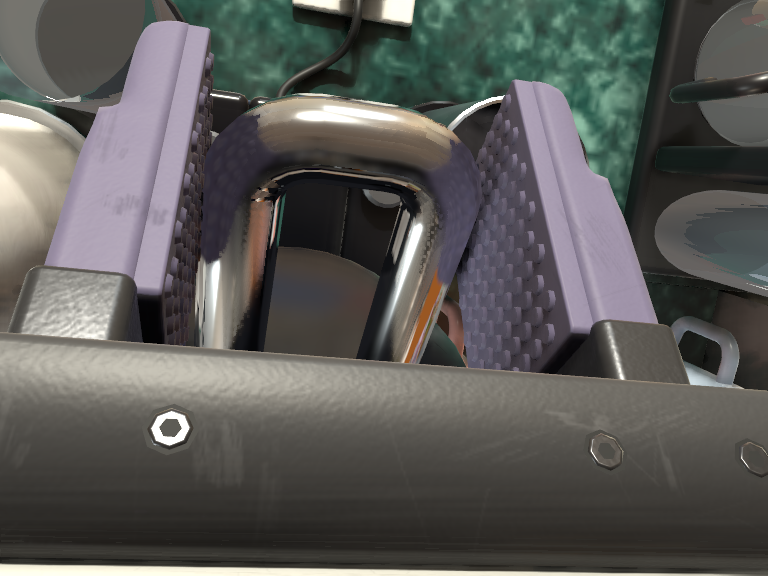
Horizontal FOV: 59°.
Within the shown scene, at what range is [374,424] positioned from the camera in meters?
0.066

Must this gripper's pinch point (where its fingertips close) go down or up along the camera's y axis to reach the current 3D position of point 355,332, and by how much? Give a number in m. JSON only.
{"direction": "down", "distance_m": 0.040}

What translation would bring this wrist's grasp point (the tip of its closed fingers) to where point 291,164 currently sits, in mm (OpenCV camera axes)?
(-8, 9, -20)

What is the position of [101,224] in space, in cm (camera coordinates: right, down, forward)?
(-3.3, -0.8, 8.1)

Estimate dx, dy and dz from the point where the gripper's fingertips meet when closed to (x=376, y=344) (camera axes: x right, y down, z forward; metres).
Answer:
(0.005, 0.040, 0.017)

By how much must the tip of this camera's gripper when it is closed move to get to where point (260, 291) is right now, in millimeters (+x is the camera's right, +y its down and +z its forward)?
(-17, 29, 3)

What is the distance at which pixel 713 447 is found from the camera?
0.074 m

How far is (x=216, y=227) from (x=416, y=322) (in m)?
0.044

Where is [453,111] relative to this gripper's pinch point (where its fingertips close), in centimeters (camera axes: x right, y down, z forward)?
(4.4, -6.5, 23.3)

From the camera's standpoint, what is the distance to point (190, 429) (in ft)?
0.203

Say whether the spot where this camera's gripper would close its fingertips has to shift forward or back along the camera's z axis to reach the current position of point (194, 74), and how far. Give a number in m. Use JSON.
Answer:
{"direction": "back", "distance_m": 0.028}

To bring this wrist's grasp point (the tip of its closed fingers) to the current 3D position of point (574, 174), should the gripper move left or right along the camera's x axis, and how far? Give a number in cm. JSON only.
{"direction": "right", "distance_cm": 3.6}

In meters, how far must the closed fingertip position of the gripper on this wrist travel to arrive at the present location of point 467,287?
0.036

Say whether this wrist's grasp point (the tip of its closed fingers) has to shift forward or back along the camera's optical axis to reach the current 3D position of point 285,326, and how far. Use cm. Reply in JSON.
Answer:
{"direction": "forward", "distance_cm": 4.1}

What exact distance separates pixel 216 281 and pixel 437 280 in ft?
0.137

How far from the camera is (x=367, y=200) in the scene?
0.266 meters

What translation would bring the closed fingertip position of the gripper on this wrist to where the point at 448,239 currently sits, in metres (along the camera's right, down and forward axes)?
(0.018, 0.020, -0.005)

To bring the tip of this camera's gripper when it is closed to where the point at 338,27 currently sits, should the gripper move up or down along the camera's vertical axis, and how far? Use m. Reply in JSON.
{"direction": "up", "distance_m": 0.153}

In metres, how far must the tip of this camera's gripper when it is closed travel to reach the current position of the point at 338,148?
0.021

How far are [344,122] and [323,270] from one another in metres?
0.092
